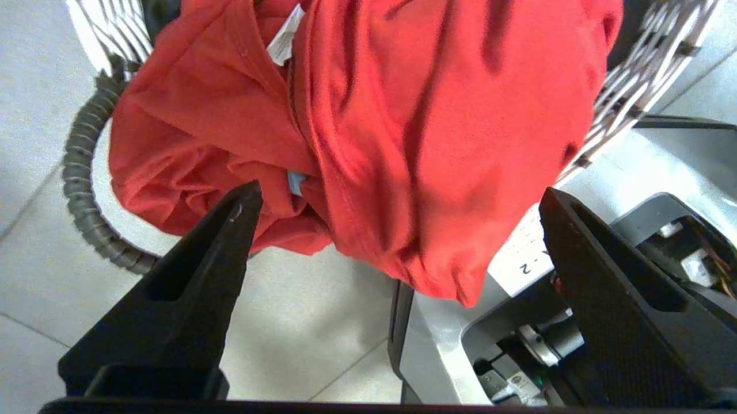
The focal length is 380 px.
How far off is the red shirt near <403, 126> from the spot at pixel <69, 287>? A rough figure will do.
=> About 73 centimeters.
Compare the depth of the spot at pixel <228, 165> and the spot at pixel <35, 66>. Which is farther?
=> The spot at pixel <35, 66>.
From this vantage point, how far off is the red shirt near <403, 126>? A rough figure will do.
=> About 16 centimeters.
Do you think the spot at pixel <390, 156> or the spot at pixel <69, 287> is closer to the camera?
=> The spot at pixel <390, 156>.
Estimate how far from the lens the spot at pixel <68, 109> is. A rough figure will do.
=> About 52 centimeters.
